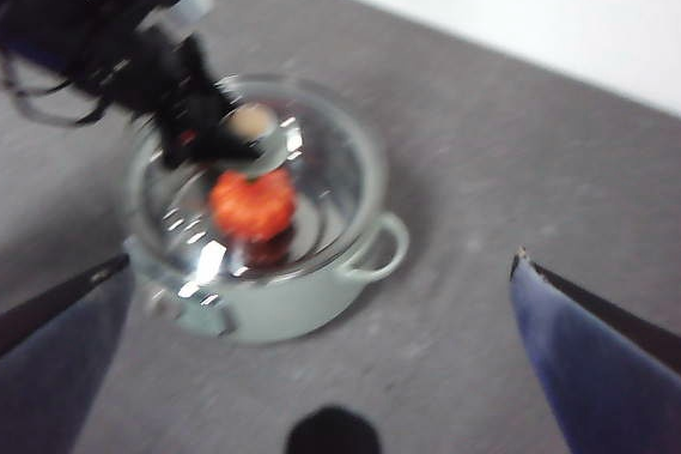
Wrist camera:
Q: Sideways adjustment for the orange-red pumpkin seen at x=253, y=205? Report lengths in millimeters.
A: 66 mm to the left, more or less.
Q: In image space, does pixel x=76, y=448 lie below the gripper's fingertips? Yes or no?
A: Yes.
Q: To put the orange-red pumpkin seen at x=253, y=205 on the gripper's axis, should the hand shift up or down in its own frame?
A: Shift down.
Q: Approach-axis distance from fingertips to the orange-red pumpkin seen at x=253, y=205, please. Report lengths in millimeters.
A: Around 339 mm to go.
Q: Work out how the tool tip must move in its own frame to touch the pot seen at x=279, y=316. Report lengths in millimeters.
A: Shift 37 mm to the left, 213 mm down and 265 mm forward.
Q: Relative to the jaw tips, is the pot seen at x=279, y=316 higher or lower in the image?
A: In the image, the pot seen at x=279, y=316 appears lower than the jaw tips.
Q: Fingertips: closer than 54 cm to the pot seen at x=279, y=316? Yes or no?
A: Yes
